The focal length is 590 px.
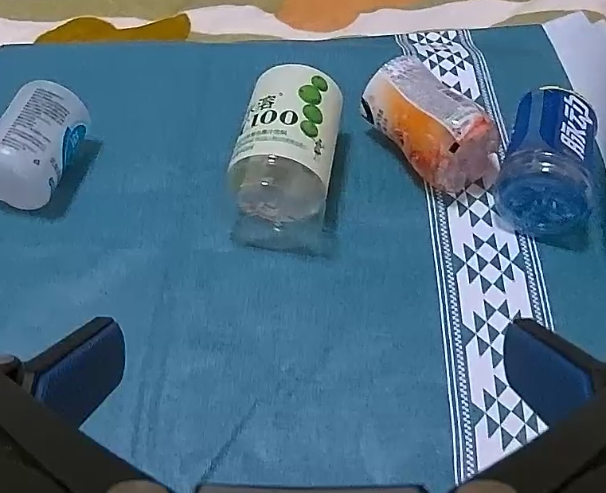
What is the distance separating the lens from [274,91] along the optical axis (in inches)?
14.26

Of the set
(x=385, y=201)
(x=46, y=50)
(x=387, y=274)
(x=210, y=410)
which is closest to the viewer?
(x=210, y=410)

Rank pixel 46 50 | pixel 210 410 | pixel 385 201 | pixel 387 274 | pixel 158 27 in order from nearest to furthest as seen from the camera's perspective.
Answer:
1. pixel 210 410
2. pixel 387 274
3. pixel 385 201
4. pixel 46 50
5. pixel 158 27

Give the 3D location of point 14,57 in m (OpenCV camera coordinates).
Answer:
(-0.269, -0.169, 0.485)

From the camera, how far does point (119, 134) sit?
0.427 meters

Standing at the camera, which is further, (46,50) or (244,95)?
(46,50)

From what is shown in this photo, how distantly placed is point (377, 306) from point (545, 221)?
122 millimetres

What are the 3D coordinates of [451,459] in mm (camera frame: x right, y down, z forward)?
(78, 115, 297)

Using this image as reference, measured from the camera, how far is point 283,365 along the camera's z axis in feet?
1.081

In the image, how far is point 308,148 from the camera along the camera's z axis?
1.120 ft

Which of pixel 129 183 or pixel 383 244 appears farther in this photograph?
pixel 129 183

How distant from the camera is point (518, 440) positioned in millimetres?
301

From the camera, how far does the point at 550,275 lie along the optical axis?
14.09 inches

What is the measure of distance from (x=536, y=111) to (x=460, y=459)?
226 mm

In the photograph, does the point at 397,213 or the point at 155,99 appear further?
the point at 155,99

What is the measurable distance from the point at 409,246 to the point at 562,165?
4.25 inches

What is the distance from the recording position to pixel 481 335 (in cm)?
33.7

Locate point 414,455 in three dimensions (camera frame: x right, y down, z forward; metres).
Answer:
(0.058, 0.112, 0.299)

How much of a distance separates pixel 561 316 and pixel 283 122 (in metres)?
0.207

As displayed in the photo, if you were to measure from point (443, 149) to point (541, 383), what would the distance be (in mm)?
257

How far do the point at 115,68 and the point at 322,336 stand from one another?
0.296m

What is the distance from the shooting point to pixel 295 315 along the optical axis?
34.7 centimetres

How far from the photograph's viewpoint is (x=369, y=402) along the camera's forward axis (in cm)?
31.7
